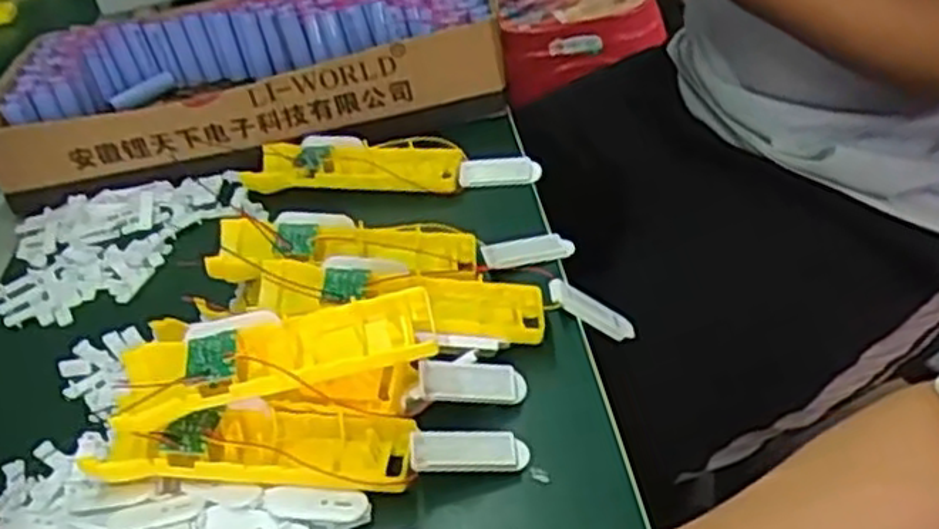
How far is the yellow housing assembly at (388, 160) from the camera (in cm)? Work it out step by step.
Opposite edges: (242, 172), (541, 172)
Actual span ≈ 22.2 cm
Span in pixels = 541 − 242 = 299 px
Focal length ≈ 940 px
Depth = focal length × actual span ÷ span in pixels = 940 × 22.2 ÷ 299 = 69.8 cm
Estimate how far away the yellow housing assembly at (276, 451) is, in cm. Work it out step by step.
Opposite edges: (111, 439), (528, 454)
Actual span ≈ 20.9 cm
Span in pixels = √((528 − 111)² + (454 − 439)²) = 417 px
Depth = focal length × actual span ÷ span in pixels = 940 × 20.9 ÷ 417 = 47.1 cm
